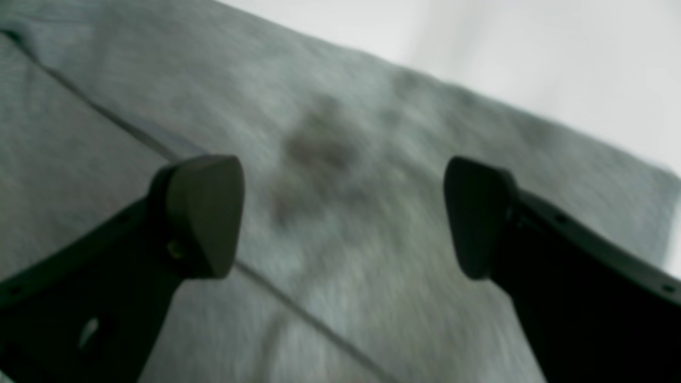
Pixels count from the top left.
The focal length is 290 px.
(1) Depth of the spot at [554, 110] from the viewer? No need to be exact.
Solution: 0.22 meters
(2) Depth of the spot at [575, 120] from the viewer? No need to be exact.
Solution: 0.22 meters
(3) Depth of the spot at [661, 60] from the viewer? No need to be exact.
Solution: 0.22 meters
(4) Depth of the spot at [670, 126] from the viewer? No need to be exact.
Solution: 0.21 meters
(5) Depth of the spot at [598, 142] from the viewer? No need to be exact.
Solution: 0.22 meters
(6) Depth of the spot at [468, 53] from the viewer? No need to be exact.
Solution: 0.24 meters
